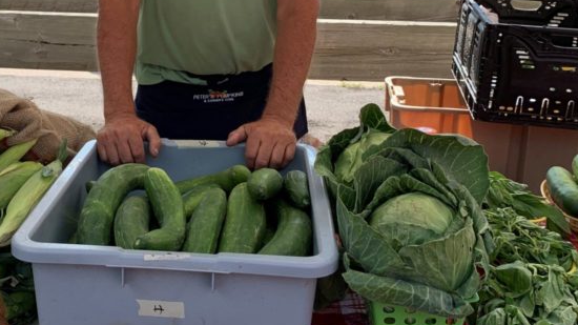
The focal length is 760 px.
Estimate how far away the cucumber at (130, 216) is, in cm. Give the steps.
Endpoints: (134, 191), (134, 249)
Physical size ≈ 11.5 cm
Apparent size = 249 - 191 = 58 px
Distance from the camera = focal length * physical size / apparent size = 760 * 11.5 / 58 = 150.7 cm
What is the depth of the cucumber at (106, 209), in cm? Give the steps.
Endpoints: (130, 163), (83, 244)
Physical size ≈ 19.2 cm
Apparent size = sqrt((130 - 83)^2 + (244 - 163)^2) = 94 px
Distance from the camera = focal length * physical size / apparent size = 760 * 19.2 / 94 = 155.2 cm
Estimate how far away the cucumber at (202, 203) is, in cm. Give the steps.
Endpoints: (184, 203), (226, 203)
Physical size ≈ 9.2 cm
Apparent size = 226 - 184 = 42 px
Distance from the camera = focal length * physical size / apparent size = 760 * 9.2 / 42 = 166.5 cm
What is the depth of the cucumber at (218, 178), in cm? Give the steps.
Endpoints: (180, 193), (250, 172)
Physical size ≈ 16.9 cm
Apparent size = sqrt((250 - 180)^2 + (193 - 172)^2) = 73 px
Distance from the camera = focal length * physical size / apparent size = 760 * 16.9 / 73 = 175.9 cm
